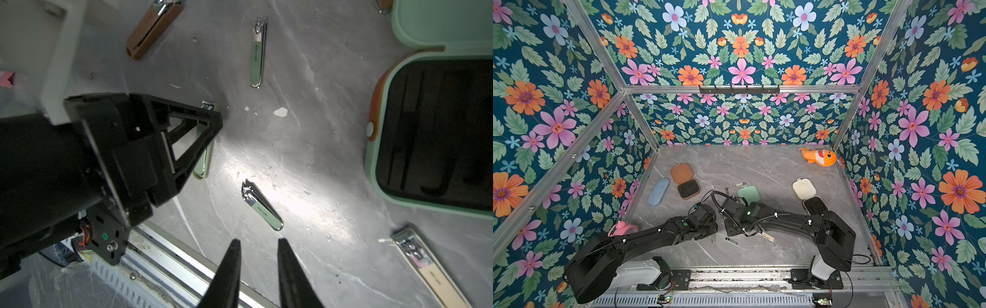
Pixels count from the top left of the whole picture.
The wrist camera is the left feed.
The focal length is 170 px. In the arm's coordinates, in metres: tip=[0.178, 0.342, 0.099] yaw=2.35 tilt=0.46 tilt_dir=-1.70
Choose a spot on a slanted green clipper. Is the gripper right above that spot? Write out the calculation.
Slanted green clipper: pixel (262, 206)
Going straight down, the gripper lands at: (276, 194)
Gap right in the image ~ -0.014 m
Gap up in the image ~ -0.014 m
Image right, in the arm's axes = (cos(yaw), sin(yaw)) = (cos(2.35), sin(2.35)) = (-0.703, 0.711)
Image up, in the arm's axes = (-sin(yaw), cos(yaw)) = (-0.711, -0.703)
Move = gap right * image right + gap up * image up = -0.014 * (-0.703, 0.711) + (-0.014) * (-0.711, -0.703) = (0.020, 0.000) m
New position = tip + move = (0.178, 0.342) + (0.020, 0.000) = (0.198, 0.342) m
Length of the move = sqrt(0.020**2 + 0.000**2) = 0.02000 m
Lined up (within 0.02 m)? 0.02000 >= 0.02, so no
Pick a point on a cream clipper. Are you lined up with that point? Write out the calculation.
Cream clipper: pixel (432, 269)
Going straight down, the gripper lands at: (276, 194)
Gap right in the image ~ 0.137 m
Gap up in the image ~ -0.049 m
Image right, in the arm's axes = (cos(yaw), sin(yaw)) = (cos(2.35), sin(2.35)) = (-0.703, 0.711)
Image up, in the arm's axes = (-sin(yaw), cos(yaw)) = (-0.711, -0.703)
Move = gap right * image right + gap up * image up = 0.137 * (-0.703, 0.711) + (-0.049) * (-0.711, -0.703) = (-0.061, 0.132) m
New position = tip + move = (0.178, 0.342) + (-0.061, 0.132) = (0.117, 0.474) m
Length of the move = sqrt((-0.061)**2 + 0.132**2) = 0.145 m
Lined up (within 0.02 m)? 0.145 >= 0.02, so no
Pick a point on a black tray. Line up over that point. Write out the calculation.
Black tray: pixel (437, 128)
Going straight down, the gripper lands at: (276, 194)
Gap right in the image ~ 0.122 m
Gap up in the image ~ 0.065 m
Image right, in the arm's axes = (cos(yaw), sin(yaw)) = (cos(2.35), sin(2.35)) = (-0.703, 0.711)
Image up, in the arm's axes = (-sin(yaw), cos(yaw)) = (-0.711, -0.703)
Move = gap right * image right + gap up * image up = 0.122 * (-0.703, 0.711) + 0.065 * (-0.711, -0.703) = (-0.132, 0.041) m
New position = tip + move = (0.178, 0.342) + (-0.132, 0.041) = (0.046, 0.383) m
Length of the move = sqrt((-0.132)**2 + 0.041**2) = 0.138 m
Lined up already (within 0.02 m)? 0.138 >= 0.02, so no
